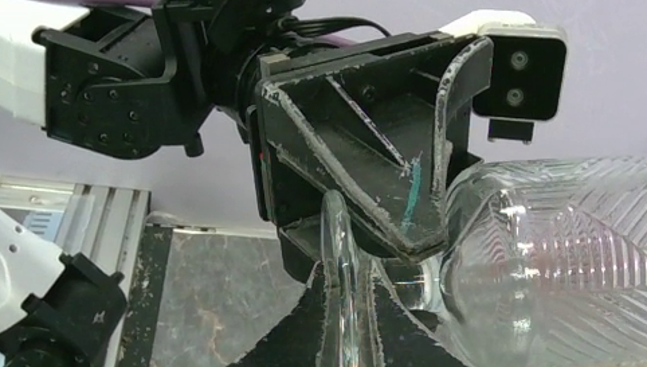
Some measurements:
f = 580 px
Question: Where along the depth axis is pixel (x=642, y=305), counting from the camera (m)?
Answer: roughly 0.146 meters

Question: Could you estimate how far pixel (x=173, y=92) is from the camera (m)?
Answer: roughly 0.285 meters

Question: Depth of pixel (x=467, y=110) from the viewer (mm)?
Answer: roughly 252 millimeters

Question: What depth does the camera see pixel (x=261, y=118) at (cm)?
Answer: roughly 20.5 centimeters

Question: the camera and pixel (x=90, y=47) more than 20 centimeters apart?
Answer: yes

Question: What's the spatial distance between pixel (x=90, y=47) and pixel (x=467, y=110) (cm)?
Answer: roughly 18.2 centimeters

